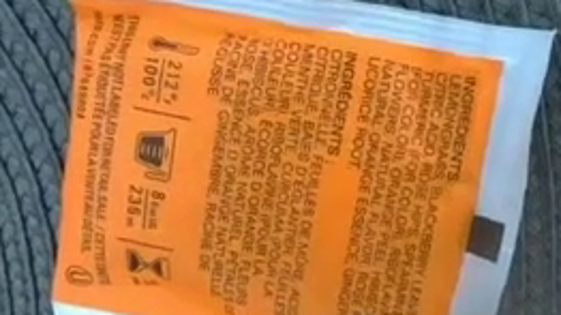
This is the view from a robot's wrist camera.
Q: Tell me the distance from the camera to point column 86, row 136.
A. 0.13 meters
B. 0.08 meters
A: A. 0.13 meters
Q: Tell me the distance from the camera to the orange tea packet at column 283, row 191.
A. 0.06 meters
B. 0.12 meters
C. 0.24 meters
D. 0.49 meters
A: B. 0.12 meters
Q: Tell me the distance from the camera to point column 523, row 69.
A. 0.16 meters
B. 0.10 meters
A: B. 0.10 meters
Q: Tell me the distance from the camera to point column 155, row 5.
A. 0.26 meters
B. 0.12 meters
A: B. 0.12 meters
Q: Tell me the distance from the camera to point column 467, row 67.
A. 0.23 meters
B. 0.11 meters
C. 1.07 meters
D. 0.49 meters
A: B. 0.11 meters
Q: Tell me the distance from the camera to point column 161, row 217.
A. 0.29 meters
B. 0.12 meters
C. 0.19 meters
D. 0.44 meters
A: B. 0.12 meters
